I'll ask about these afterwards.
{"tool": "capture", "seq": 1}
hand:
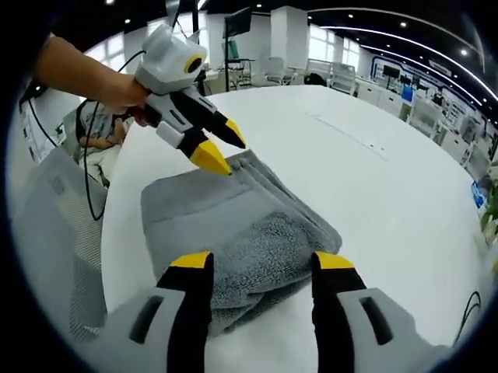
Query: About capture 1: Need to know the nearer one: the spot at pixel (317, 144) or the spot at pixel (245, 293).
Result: The spot at pixel (245, 293).
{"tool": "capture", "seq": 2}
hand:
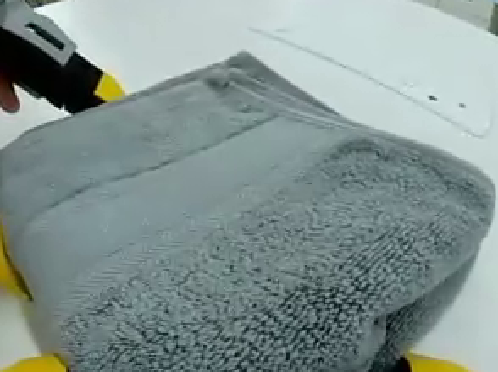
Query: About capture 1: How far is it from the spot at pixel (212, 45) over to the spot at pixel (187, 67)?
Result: 458.5 centimeters.
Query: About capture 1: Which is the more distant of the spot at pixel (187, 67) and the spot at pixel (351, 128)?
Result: The spot at pixel (351, 128).
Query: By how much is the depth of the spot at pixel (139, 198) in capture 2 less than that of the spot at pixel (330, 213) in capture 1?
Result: 6.9 centimeters.
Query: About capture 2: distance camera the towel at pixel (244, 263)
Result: 10.4 centimeters.
